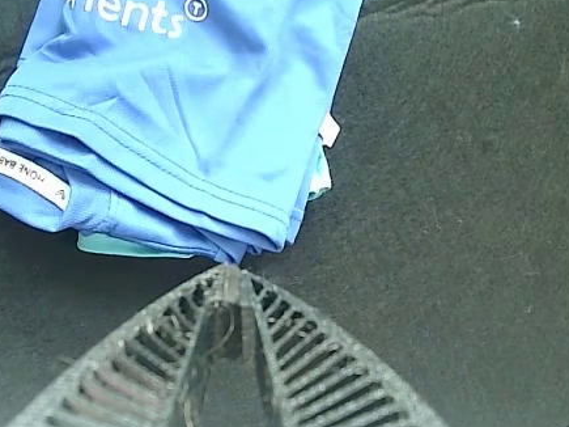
**For this photo, is pixel (465, 372) or the blue shirt at (185, 84) closer to the camera?**
the blue shirt at (185, 84)

**I'm trying to figure out if pixel (458, 404) or pixel (131, 411) is closer to the camera. Which?**
pixel (131, 411)

**Which object, pixel (479, 290) or pixel (7, 75), has more distance to the camera?**
pixel (479, 290)

**depth from camera for pixel (568, 307)**
17.3 inches

**How far does pixel (3, 77) lie from the point of view of this shot?**
11.9 inches

**What is the direct line distance between the blue shirt at (185, 84) and pixel (3, 77)?**
3.8 inches

**Report the point-to-point distance between pixel (458, 404) and pixel (568, 307).**
4.5 inches

